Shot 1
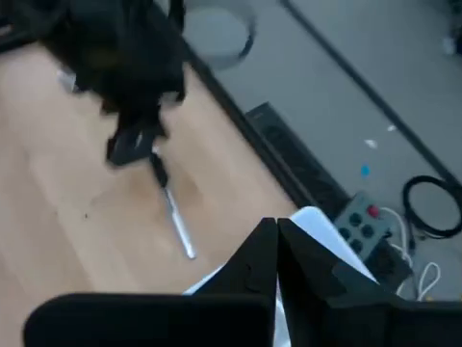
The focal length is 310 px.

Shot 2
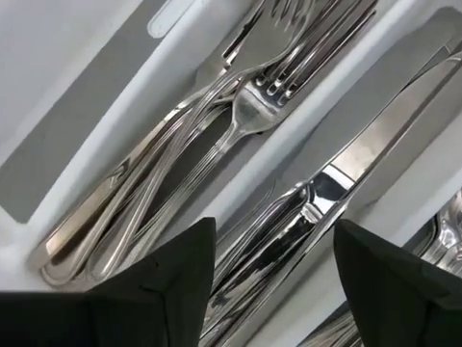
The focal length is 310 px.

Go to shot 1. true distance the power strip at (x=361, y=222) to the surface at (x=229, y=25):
149 cm
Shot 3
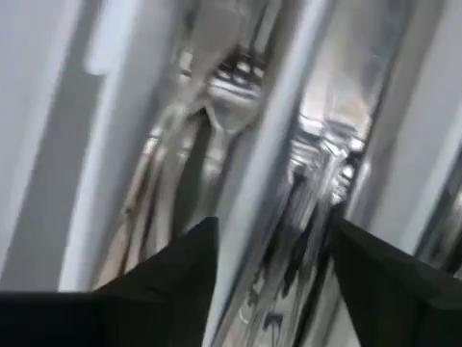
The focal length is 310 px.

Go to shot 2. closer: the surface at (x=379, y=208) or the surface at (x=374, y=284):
The surface at (x=374, y=284)
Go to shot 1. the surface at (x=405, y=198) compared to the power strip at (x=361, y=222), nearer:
The power strip at (x=361, y=222)
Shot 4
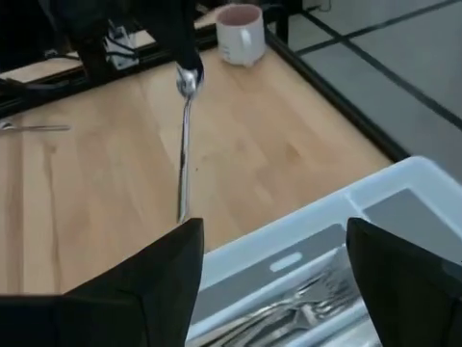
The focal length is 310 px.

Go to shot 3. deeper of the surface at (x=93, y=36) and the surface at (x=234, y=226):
The surface at (x=93, y=36)
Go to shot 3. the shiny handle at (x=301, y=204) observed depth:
13 cm
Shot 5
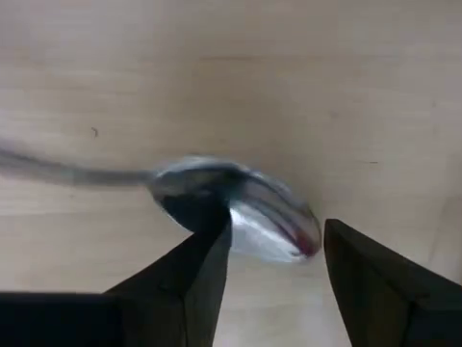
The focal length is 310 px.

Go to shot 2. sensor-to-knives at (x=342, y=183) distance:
14 cm
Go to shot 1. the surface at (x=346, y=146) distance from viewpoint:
156 cm
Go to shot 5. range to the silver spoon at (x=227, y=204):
10 cm
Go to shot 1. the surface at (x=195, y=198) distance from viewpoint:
47 cm
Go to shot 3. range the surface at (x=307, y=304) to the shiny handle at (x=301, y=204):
4 cm
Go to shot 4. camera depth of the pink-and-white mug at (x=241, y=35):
60 cm
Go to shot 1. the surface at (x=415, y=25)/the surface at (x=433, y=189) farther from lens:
The surface at (x=415, y=25)
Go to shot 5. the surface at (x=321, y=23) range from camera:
9 cm
